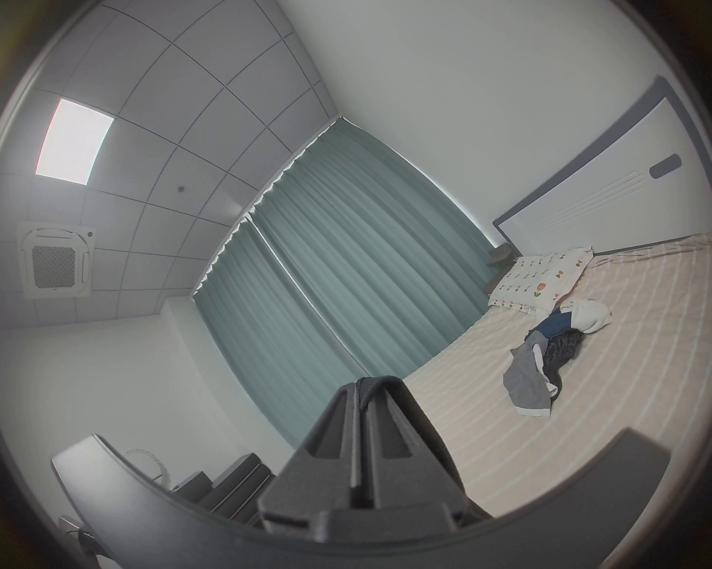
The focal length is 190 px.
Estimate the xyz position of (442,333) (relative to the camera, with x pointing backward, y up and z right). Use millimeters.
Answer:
(-1645, -446, 801)

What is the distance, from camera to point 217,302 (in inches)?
91.91

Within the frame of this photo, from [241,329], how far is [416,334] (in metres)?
2.086

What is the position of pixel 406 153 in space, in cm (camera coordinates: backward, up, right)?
(-157.0, 124.6, 48.7)

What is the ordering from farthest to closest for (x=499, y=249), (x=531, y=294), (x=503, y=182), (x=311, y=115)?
(x=311, y=115) > (x=499, y=249) > (x=503, y=182) > (x=531, y=294)

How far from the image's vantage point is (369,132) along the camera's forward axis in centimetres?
176.6

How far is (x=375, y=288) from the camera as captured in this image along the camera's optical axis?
179.8 centimetres

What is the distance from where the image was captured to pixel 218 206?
5.922 feet

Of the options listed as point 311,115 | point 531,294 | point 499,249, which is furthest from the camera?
point 311,115

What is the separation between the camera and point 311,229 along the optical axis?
1.958 m

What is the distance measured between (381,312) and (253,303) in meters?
1.520

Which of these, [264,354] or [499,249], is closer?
[499,249]

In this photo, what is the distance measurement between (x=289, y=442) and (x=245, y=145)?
141.27 inches

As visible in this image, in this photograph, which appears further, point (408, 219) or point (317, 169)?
point (317, 169)

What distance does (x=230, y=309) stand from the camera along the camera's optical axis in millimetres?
2263

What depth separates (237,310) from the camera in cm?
222.5

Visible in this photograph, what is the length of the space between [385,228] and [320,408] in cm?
207.1

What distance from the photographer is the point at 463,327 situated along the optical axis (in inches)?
62.88

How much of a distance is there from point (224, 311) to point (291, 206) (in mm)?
1647

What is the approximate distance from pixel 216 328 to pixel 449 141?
10.829 feet

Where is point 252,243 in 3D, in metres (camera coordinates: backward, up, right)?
(-2.161, 0.511, -1.261)

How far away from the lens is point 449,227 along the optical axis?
1.630 m

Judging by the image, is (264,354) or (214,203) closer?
(214,203)
